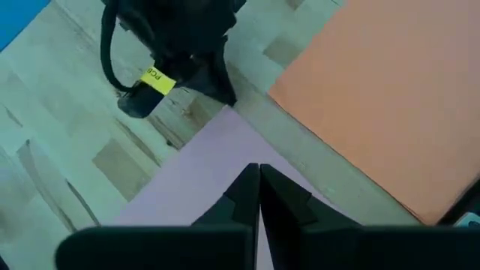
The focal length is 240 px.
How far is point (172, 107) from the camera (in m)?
0.322
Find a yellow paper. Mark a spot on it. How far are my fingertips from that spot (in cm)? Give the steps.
Where the fingertips would meet: pixel (262, 177), depth ≈ 10.9 cm
Yellow paper: pixel (154, 78), depth ≈ 21.0 cm
Forward = object depth - fingertip depth = 21.0 - 10.9 = 10.1 cm
Right of the fingertips ≈ -8.4 cm
Down from the fingertips ≈ -6.8 cm
Distance = sqrt(forward^2 + right^2 + down^2) = sqrt(10.1^2 + (-8.4)^2 + (-6.8)^2) = 14.8 cm
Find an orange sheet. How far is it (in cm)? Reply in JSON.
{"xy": [379, 87], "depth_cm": 27.6}
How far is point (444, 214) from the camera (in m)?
0.248
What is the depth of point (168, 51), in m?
0.227
